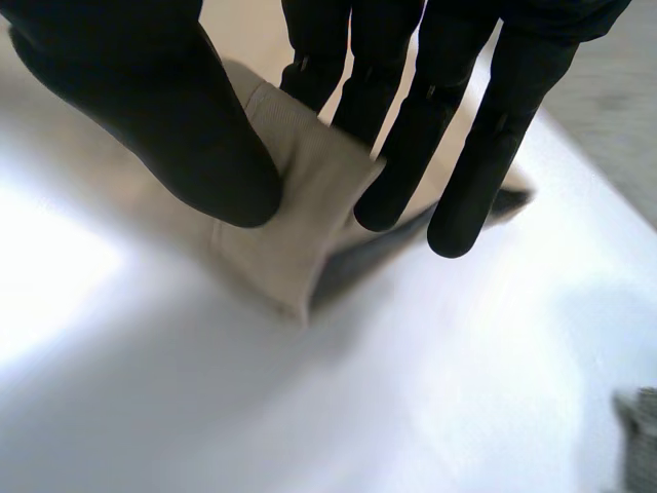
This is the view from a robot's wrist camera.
### Pick the farther one: pixel (554,232) or pixel (349,312).
pixel (554,232)

### Tell me how far into the scene pixel (553,443) sits, measured from the camera. In inches, please. Number only.
9.3

### Say how far pixel (456,431) is from pixel (438,307). In inches, please. Number only.
2.8

### Pixel (456,431) and pixel (438,307): which is further from the camera?
pixel (438,307)

### At what distance from the camera does pixel (387,243) appear? In inches, please. Number only.
10.2

